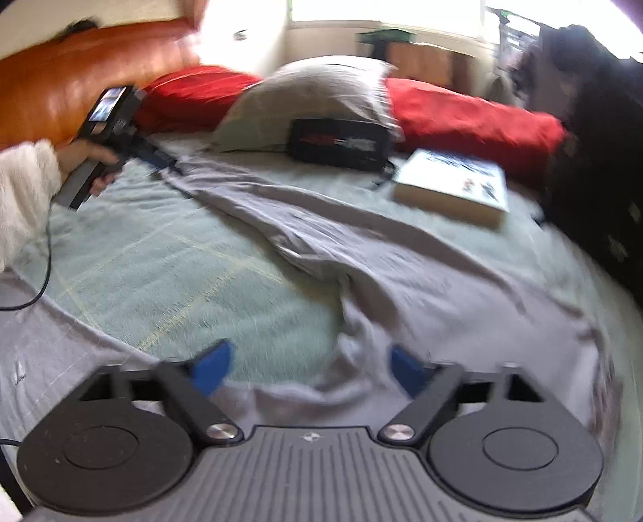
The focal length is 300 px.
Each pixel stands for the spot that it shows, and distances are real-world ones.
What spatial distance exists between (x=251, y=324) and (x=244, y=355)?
0.03 m

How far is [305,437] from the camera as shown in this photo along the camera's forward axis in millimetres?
54

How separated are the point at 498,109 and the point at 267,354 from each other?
0.89m

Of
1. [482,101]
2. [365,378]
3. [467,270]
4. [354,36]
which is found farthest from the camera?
[354,36]

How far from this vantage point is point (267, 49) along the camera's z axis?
184.9 cm

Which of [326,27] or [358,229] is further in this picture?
[326,27]

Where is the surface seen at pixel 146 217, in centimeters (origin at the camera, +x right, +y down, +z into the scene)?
(-23.4, -8.3, 37.1)

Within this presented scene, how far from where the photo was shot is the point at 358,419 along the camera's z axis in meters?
0.17

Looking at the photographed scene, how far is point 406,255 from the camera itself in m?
0.31

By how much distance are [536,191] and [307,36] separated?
2.34m

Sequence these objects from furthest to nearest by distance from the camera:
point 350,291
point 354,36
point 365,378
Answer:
point 354,36 → point 350,291 → point 365,378

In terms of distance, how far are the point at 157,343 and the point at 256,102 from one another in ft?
1.97

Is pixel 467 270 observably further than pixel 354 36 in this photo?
No

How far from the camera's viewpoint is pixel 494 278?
0.28 meters

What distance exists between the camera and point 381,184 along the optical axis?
46.5 cm

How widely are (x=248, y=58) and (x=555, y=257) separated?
89.14 inches

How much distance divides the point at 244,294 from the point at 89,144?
0.28 m

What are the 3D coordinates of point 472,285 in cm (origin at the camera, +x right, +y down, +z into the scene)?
(16.0, 0.8, 27.2)

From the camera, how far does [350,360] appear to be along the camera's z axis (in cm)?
20.2

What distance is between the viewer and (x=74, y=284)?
0.26 metres

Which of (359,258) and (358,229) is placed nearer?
(359,258)

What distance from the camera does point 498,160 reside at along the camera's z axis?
54.0 centimetres

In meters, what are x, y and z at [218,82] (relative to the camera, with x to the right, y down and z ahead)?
(-0.336, -0.690, 0.865)
